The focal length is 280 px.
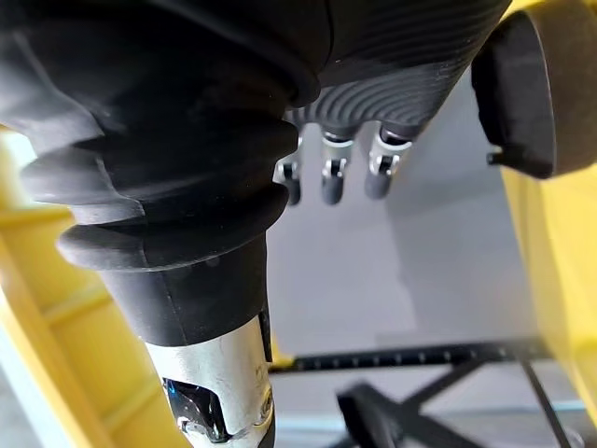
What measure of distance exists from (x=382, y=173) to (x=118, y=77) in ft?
0.52

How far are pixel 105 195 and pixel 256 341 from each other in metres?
0.06

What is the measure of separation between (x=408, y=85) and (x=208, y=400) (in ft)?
0.36

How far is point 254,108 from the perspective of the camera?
0.200ft

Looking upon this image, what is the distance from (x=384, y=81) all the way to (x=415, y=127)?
0.04 meters

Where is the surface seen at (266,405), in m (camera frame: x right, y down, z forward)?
(-0.008, 0.056, 0.093)

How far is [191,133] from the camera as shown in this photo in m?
0.05

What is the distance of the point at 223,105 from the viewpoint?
2.17 inches

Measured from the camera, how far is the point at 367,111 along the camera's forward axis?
0.09 metres

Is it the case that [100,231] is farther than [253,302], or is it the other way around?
[253,302]

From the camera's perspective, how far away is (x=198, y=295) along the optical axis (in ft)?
0.24

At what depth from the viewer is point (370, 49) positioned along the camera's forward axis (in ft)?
0.23

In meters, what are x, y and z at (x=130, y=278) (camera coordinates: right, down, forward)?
(-0.036, 0.010, 0.063)

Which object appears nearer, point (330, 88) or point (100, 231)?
point (100, 231)

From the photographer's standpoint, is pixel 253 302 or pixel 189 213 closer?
pixel 189 213

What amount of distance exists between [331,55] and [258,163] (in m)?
0.03

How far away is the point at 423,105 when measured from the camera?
95 mm

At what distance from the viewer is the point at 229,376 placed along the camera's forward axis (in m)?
0.08

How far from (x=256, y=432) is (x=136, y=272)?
0.07 meters

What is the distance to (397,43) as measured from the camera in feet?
0.23

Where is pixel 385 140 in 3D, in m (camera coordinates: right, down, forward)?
(0.046, -0.046, 0.135)
